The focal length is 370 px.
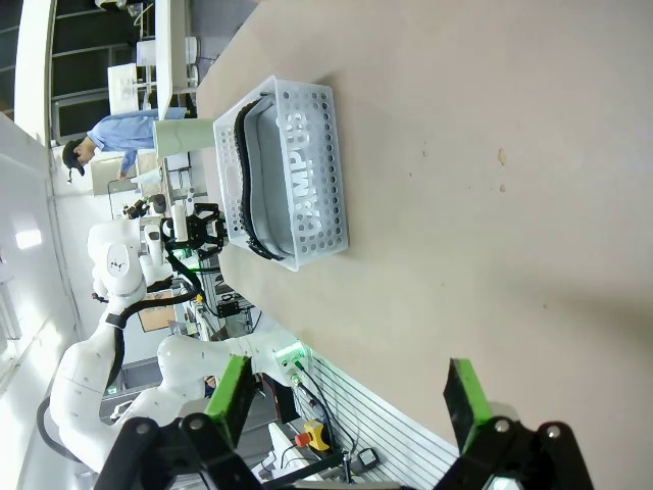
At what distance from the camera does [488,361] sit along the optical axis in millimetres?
283

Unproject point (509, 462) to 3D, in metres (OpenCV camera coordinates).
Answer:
(0.052, 0.060, 0.085)

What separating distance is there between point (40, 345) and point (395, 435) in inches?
147.93

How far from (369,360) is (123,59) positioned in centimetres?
606.0

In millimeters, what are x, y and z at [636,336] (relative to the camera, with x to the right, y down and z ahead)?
(190, 52, 166)

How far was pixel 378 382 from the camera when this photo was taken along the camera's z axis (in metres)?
0.45

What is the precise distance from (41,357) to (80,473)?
3.881 ft

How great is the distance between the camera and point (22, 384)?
2.18 m

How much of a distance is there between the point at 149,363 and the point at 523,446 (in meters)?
5.42

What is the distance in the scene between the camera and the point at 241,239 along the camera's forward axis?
24.31 inches

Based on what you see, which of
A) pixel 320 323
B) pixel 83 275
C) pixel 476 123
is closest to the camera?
pixel 476 123

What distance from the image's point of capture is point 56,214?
4349 mm

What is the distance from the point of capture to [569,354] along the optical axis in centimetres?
21.3

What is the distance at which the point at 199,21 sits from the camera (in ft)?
10.86

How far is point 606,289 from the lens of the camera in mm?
183

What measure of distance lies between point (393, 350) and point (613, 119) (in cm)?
32.1

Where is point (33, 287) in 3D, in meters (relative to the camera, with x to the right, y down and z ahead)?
(-3.163, 0.379, 3.076)

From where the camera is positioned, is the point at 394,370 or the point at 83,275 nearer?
the point at 394,370

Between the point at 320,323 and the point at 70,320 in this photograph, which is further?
the point at 70,320

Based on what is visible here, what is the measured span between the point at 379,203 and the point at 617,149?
0.24 metres

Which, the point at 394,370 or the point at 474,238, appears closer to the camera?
the point at 474,238

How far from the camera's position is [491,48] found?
0.22 metres

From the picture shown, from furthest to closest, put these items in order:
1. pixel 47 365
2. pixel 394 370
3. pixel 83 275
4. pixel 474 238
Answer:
pixel 83 275
pixel 47 365
pixel 394 370
pixel 474 238
